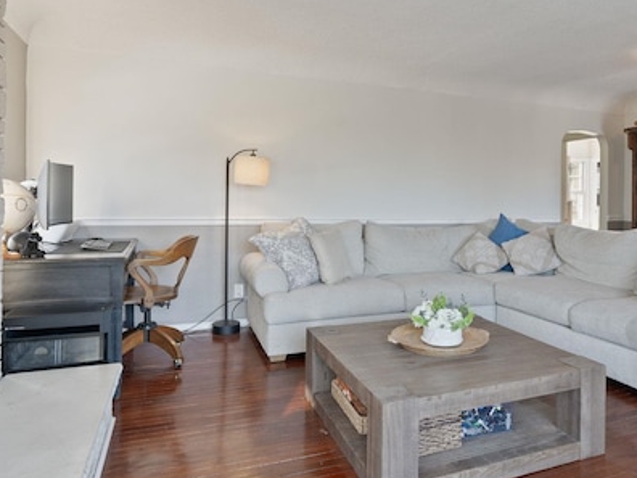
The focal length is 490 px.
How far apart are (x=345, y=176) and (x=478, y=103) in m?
1.72

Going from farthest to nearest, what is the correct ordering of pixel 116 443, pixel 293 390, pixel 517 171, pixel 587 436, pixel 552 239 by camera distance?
pixel 517 171
pixel 552 239
pixel 293 390
pixel 116 443
pixel 587 436

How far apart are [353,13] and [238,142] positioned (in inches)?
65.7

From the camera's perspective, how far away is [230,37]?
148 inches

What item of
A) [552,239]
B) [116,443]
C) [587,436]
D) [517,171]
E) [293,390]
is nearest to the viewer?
[587,436]

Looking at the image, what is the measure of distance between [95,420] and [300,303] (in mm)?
1681

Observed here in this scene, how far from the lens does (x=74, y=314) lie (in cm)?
278

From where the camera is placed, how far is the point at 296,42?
3.79 metres

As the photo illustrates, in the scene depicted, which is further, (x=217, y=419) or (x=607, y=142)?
(x=607, y=142)

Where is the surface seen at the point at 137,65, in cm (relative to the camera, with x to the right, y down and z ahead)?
(-145, -143, 412)

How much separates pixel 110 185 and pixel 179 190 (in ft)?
1.68

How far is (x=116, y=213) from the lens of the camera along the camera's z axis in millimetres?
4187

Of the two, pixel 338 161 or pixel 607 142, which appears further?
pixel 607 142

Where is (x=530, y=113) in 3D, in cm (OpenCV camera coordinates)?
(240, -142, 523)

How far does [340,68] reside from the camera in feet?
14.5

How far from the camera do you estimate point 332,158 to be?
465 cm

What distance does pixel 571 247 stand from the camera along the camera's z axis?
3.83 metres

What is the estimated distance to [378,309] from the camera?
3.61 meters

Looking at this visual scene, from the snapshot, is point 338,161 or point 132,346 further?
point 338,161

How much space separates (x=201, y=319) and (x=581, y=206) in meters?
7.17

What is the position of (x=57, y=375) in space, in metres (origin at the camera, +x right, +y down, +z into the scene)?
(-1.08, 0.56, 2.29)

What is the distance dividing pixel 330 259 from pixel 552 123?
11.1ft

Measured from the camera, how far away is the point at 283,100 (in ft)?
14.7
